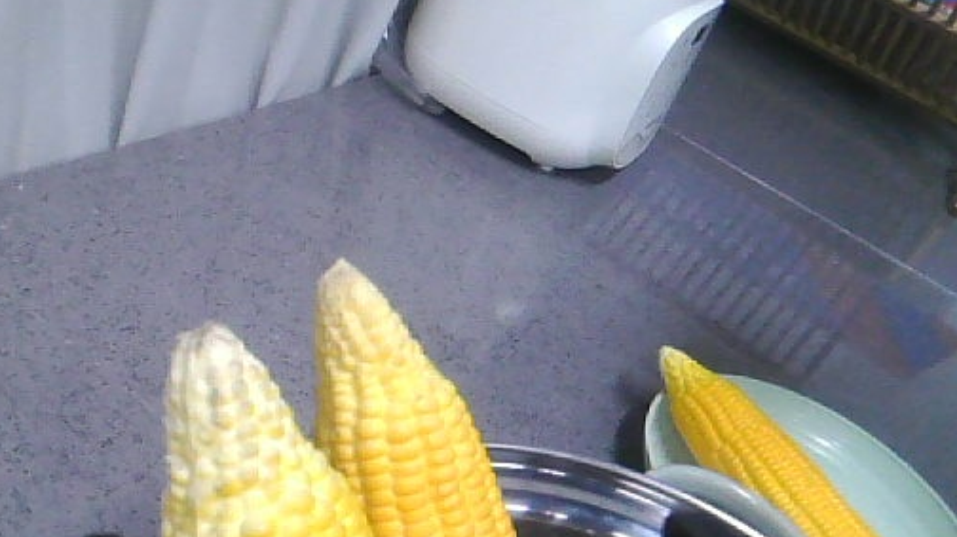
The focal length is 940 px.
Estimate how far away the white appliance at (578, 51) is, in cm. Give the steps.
True size ≈ 22.3 cm
Edge pixels: (405, 51), (697, 51)
Apparent size = 697 − 405 = 292 px
Depth = focal length × true size / apparent size = 940 × 22.3 / 292 = 71.8 cm
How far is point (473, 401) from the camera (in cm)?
51.6
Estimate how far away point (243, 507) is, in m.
0.168
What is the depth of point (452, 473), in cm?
21.3
